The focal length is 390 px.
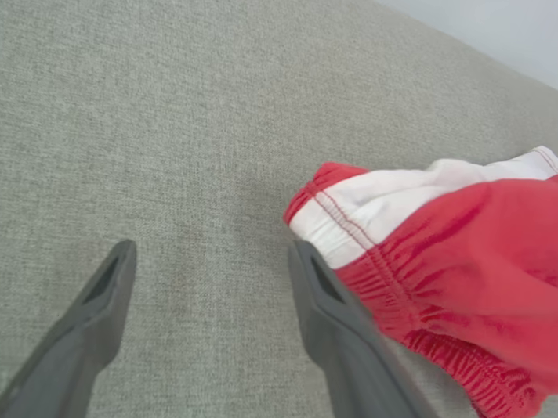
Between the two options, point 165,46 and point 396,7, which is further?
point 396,7

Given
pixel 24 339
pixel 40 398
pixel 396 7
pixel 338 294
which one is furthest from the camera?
pixel 396 7

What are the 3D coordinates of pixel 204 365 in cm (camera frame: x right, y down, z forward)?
(-2.7, 5.9, 14.0)

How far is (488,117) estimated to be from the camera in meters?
0.330

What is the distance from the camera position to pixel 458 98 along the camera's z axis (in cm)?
31.7

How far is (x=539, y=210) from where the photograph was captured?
0.166 m

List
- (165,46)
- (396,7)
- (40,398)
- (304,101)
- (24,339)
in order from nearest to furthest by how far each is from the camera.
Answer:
(40,398) → (24,339) → (165,46) → (304,101) → (396,7)

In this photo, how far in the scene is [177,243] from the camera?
148 millimetres

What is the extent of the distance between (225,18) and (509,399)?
0.232 metres

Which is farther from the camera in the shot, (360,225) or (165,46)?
(165,46)

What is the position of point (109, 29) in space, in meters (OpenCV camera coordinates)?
(-0.077, -0.083, 0.164)

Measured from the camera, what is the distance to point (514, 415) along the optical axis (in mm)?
188

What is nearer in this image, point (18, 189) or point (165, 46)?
point (18, 189)

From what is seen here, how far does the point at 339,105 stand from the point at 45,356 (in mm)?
203

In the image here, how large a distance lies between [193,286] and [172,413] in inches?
1.78

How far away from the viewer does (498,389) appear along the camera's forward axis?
7.24 inches

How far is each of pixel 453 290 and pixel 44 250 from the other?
136mm

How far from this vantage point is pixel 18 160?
0.408 ft

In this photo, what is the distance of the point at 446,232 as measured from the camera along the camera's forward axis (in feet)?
0.432

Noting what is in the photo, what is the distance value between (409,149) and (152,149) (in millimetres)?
162

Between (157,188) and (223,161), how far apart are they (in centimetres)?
3.5

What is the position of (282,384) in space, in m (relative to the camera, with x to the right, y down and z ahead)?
(0.001, 0.071, 0.156)

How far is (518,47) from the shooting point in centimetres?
60.4
